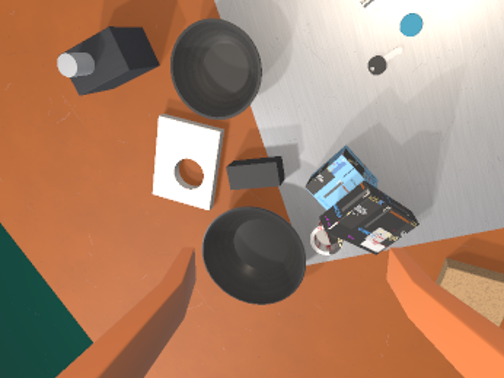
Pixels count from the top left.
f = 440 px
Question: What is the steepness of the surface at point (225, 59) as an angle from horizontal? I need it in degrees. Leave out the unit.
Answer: 0

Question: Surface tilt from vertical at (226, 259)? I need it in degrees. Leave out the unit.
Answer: 47

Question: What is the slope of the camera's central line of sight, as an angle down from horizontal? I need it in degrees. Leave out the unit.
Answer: 65

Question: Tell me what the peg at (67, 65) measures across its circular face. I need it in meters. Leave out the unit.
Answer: 0.022

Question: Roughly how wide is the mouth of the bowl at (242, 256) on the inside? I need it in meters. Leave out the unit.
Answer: 0.125

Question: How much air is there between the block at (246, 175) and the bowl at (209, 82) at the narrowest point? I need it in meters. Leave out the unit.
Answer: 0.054

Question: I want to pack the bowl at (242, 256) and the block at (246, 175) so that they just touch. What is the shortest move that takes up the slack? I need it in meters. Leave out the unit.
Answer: 0.020

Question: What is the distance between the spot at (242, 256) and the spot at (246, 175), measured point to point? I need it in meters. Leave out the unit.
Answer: 0.120

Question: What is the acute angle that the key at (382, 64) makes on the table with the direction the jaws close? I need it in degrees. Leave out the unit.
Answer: 45

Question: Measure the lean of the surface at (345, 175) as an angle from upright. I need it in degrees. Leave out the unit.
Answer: 89

